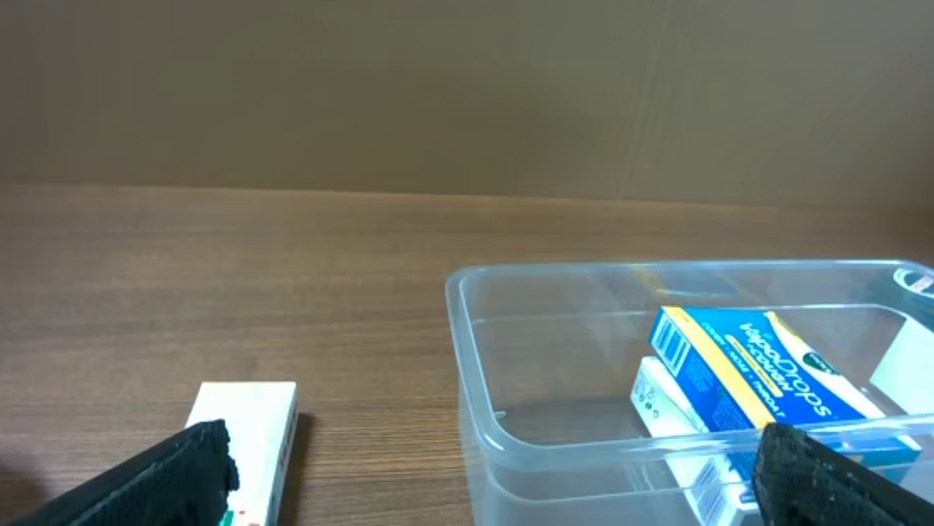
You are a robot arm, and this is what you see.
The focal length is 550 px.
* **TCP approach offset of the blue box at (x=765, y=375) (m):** 0.150
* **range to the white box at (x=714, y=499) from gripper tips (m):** 0.178
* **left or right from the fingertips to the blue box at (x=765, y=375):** right
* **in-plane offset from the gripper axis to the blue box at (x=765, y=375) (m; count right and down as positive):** [0.136, 0.103]
